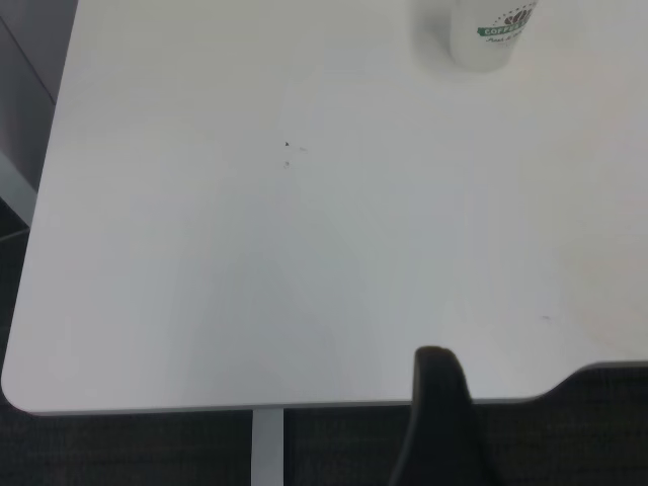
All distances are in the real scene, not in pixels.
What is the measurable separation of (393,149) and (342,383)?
221 mm

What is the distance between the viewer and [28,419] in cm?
124.7

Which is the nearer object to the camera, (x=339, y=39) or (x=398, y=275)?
(x=398, y=275)

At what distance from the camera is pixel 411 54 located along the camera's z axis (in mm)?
616

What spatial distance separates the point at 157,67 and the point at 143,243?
0.645 feet

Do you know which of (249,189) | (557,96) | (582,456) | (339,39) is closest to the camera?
(249,189)

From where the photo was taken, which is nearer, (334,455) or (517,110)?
(517,110)

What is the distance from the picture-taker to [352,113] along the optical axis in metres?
0.586

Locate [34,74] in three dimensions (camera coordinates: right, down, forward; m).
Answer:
(-0.311, -0.186, 0.659)

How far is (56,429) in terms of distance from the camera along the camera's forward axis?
123.3 centimetres

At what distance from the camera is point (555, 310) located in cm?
49.2

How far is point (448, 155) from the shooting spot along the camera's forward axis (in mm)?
561

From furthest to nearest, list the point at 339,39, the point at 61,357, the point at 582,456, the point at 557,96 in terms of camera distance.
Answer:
the point at 582,456, the point at 339,39, the point at 557,96, the point at 61,357

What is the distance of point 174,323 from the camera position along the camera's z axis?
0.495m

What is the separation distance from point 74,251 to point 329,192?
0.222 m

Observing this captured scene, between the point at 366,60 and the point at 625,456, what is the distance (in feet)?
3.178

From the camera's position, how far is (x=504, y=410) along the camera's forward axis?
122.4 cm

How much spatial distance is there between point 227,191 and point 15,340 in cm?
20.7

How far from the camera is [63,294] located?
50.9cm

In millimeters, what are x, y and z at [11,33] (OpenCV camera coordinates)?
(-320, -218, 627)

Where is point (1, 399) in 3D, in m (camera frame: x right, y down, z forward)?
(-0.671, 0.304, 1.276)

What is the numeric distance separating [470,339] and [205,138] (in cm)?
29.9

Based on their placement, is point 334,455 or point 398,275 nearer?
point 398,275
